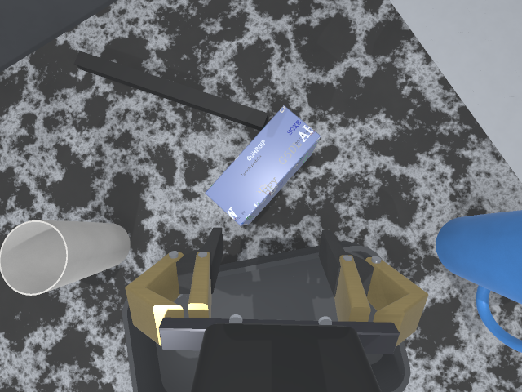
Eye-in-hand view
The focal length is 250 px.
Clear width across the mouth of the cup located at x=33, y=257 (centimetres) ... 6.2
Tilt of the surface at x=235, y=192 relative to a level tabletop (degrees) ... 0
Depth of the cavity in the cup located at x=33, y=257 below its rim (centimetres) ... 9.1
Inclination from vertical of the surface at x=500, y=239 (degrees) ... 4
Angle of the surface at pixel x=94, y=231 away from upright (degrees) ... 3
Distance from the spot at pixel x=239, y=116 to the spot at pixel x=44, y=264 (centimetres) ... 26.4
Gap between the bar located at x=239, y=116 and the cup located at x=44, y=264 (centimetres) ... 17.5
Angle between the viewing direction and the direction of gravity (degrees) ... 6
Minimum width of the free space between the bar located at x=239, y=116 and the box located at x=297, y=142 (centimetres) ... 1.8
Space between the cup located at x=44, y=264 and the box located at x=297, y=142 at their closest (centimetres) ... 12.5
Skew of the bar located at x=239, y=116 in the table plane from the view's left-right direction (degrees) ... 20
